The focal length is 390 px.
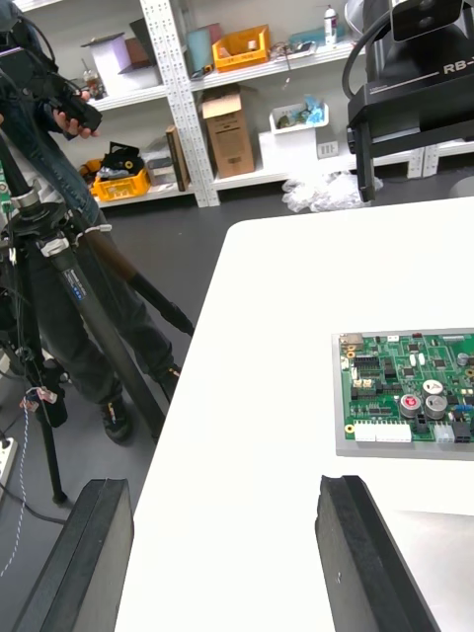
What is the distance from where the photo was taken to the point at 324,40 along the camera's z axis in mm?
2198

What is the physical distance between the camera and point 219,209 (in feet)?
8.764

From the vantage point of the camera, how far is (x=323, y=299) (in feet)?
2.543

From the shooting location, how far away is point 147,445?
1453 mm

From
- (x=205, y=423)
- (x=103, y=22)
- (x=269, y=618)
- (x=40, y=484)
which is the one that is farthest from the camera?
(x=103, y=22)

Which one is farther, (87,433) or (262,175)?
(262,175)

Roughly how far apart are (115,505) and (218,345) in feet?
2.118

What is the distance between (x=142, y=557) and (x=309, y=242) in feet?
2.408

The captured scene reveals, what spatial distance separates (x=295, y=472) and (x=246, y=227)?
71.9 cm

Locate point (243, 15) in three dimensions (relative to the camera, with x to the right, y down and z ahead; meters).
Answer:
(0.059, -1.791, 2.288)

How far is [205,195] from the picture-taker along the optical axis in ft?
8.879

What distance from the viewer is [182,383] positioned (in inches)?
26.94

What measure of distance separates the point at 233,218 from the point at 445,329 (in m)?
2.172

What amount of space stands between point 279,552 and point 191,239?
2.151 meters

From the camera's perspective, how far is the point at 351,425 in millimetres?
398

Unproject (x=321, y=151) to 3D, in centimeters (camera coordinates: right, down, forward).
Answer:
(58.6, -109.0, 257.4)

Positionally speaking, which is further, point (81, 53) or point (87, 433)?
point (81, 53)

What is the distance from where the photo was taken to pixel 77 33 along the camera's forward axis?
2352 millimetres

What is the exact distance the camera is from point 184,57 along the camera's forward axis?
2.229 m

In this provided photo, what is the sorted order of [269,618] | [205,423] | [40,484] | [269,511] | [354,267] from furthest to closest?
[40,484]
[354,267]
[205,423]
[269,511]
[269,618]

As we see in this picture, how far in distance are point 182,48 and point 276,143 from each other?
2.501ft

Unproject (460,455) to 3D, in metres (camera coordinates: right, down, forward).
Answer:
(0.209, 0.130, 0.352)

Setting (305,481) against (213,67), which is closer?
(305,481)
